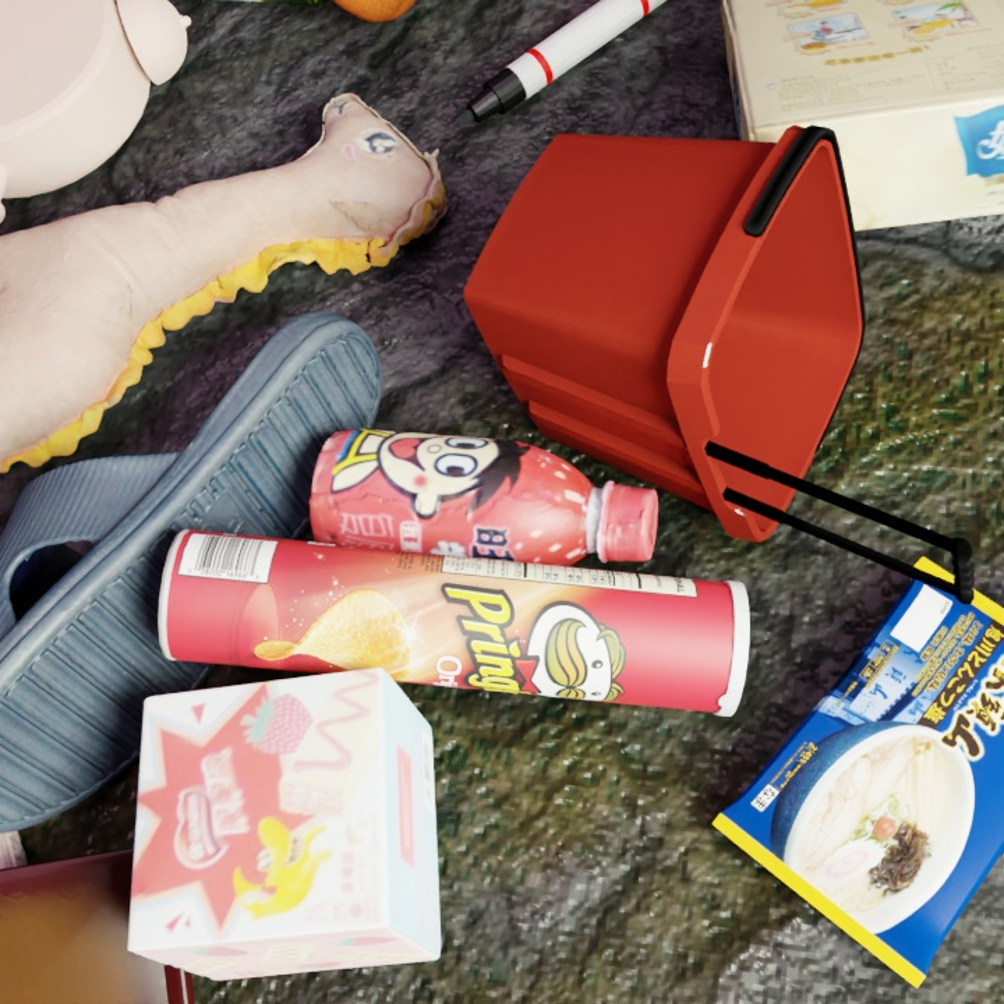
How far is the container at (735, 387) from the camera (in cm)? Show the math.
Opposite edges: (553, 141), (969, 601)
Physical span across the view ≈ 23.6 cm
Span in the image = √((969 − 553)² + (601 − 141)²) = 620 px
Focal length ≈ 1280 px
Depth = focal length × physical span / span in the image = 1280 × 23.6 / 620 = 48.7 cm
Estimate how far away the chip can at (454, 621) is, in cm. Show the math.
Opposite edges: (160, 592), (748, 651)
Physical span across the view ≈ 22.5 cm
Span in the image = √((748 − 160)² + (651 − 592)²) = 591 px
Depth = focal length × physical span / span in the image = 1280 × 22.5 / 591 = 48.7 cm
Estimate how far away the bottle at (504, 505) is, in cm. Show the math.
Opposite edges: (312, 483), (658, 513)
Physical span across the view ≈ 14.4 cm
Span in the image = √((658 − 312)² + (513 − 483)²) = 347 px
Depth = focal length × physical span / span in the image = 1280 × 14.4 / 347 = 53.1 cm
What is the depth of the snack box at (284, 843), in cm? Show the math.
Opposite edges: (136, 823), (436, 823)
Physical span across the view ≈ 11.2 cm
Span in the image = 436 − 136 = 300 px
Depth = focal length × physical span / span in the image = 1280 × 11.2 / 300 = 47.8 cm
